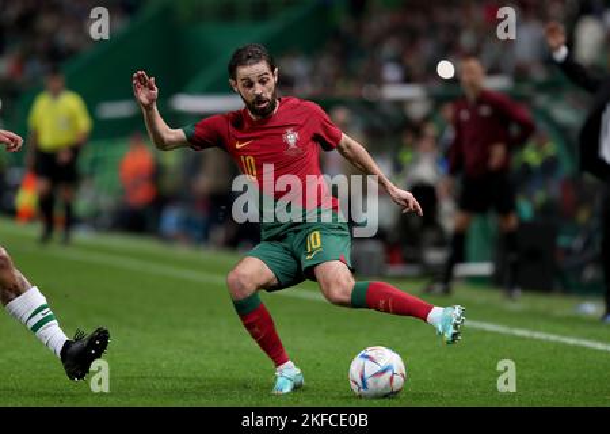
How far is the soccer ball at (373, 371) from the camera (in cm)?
767.6
